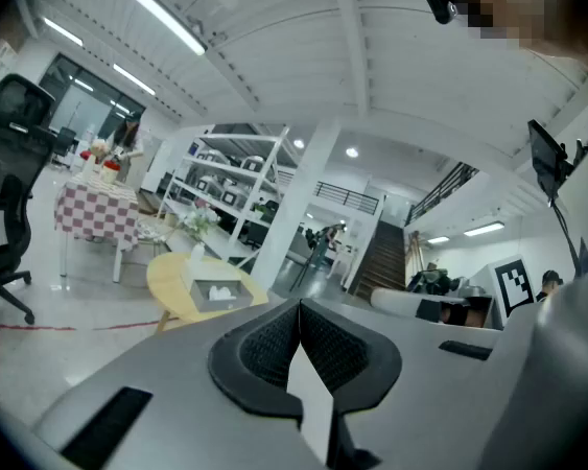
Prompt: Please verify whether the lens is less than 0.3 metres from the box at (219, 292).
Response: No

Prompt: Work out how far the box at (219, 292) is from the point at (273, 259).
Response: 1.19 metres

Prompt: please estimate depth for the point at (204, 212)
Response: 0.73 metres

